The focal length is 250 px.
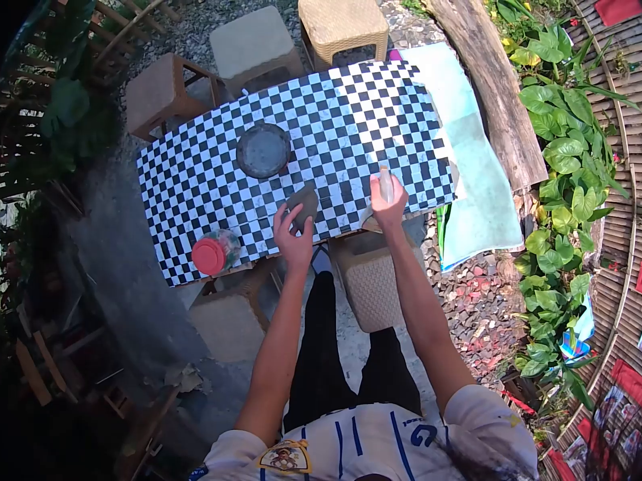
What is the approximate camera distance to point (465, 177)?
1066 mm

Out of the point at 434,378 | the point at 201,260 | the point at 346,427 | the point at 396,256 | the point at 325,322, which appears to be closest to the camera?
the point at 346,427

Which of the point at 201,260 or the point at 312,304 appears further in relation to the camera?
the point at 312,304

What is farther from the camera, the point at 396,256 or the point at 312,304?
the point at 312,304

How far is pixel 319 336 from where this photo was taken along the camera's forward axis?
83.1cm

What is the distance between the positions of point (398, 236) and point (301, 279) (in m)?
0.223

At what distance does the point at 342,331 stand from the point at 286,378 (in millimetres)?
1050

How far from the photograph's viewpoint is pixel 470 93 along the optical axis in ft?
2.982

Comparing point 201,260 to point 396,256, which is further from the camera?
point 201,260

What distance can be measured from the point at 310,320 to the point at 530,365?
1592 millimetres

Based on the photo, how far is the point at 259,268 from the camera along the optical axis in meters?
1.036

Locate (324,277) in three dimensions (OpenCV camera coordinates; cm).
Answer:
(1.7, 17.9, 120.0)

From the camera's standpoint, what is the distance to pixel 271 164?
0.669m

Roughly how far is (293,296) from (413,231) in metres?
0.963

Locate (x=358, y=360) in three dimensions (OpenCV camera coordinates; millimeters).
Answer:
(222, 743, 1381)

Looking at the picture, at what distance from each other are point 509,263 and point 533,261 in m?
0.184

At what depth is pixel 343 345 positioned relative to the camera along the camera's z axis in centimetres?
139.0

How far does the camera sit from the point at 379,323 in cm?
87.2

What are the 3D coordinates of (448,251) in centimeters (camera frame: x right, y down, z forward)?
(66.6, 6.0, 116.8)

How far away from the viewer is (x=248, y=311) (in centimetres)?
80.4

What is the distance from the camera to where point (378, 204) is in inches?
20.20

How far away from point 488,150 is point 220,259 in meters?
1.196

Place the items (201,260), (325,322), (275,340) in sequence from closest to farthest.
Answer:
(275,340) → (201,260) → (325,322)
